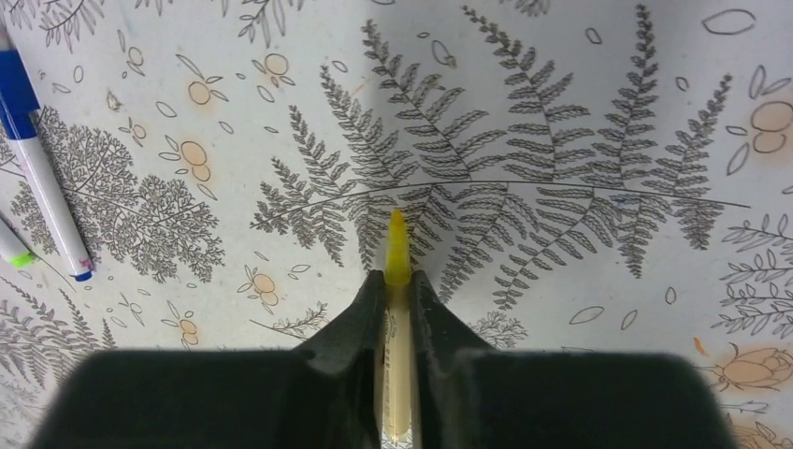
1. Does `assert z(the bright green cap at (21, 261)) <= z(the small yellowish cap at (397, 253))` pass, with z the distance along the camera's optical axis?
no
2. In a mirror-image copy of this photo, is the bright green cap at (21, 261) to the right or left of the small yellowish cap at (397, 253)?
right
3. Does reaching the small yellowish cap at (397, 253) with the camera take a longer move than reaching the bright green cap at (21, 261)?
no
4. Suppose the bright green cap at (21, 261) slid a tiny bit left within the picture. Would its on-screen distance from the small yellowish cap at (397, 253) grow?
yes
